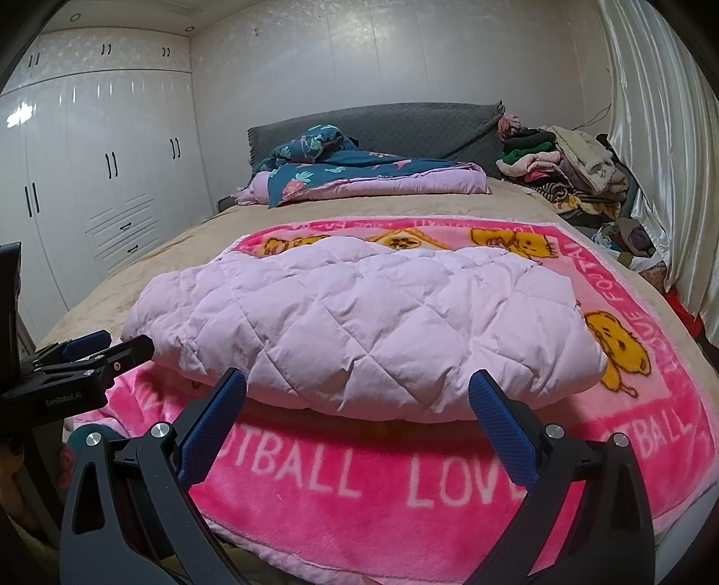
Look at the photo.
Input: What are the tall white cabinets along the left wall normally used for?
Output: Storing clothes and household items
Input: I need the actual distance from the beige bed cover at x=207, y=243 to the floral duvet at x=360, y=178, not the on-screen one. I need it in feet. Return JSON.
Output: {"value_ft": 2.7}
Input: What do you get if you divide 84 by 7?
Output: Dividing 84 by 7 gives 12.
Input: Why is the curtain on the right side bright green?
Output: It isn't green; it's white.
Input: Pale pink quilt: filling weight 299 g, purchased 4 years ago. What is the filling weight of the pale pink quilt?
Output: The pale pink quilt's filling weighs 299 g.
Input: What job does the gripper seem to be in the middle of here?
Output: It seems to be folding or handling a pale pink quilt on a bed.
